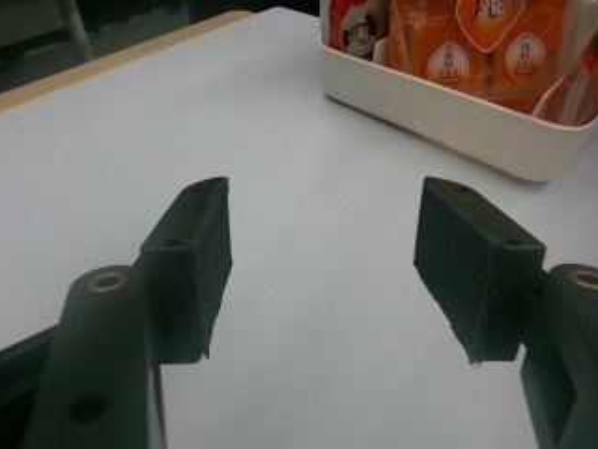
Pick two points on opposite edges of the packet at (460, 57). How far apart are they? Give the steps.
Real size ≈ 13.7 cm
Opposite edges: (391, 57), (559, 57)
Size in the image = 559 - 391 = 168 px
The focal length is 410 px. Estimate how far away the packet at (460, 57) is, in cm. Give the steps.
Depth = focal length · real size / size in the image = 410 · 13.7 / 168 = 33.4 cm
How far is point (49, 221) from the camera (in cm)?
25.8
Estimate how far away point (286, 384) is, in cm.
18.9
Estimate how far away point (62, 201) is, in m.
0.273
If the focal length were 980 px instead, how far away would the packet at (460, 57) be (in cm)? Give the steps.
Depth = focal length · real size / size in the image = 980 · 13.7 / 168 = 79.9 cm
